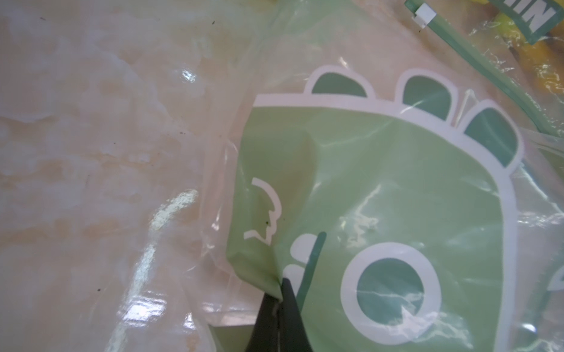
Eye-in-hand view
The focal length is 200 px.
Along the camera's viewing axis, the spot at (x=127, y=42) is 125 millimeters out.
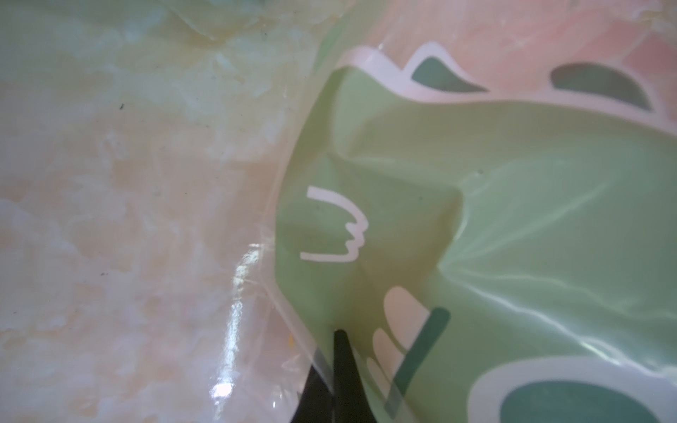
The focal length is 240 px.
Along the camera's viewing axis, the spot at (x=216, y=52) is 126 millimeters out.
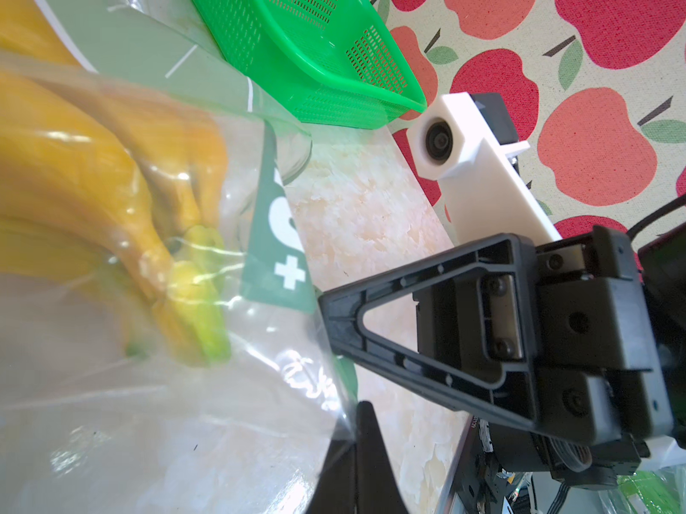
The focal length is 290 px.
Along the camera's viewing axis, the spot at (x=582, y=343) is 88 millimeters out.
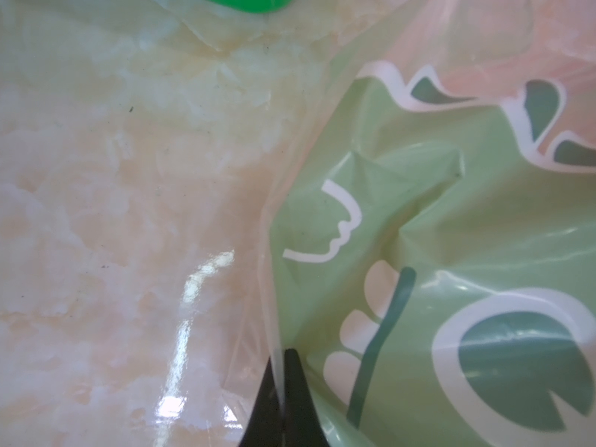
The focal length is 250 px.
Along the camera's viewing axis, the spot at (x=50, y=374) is 115 millimeters out.
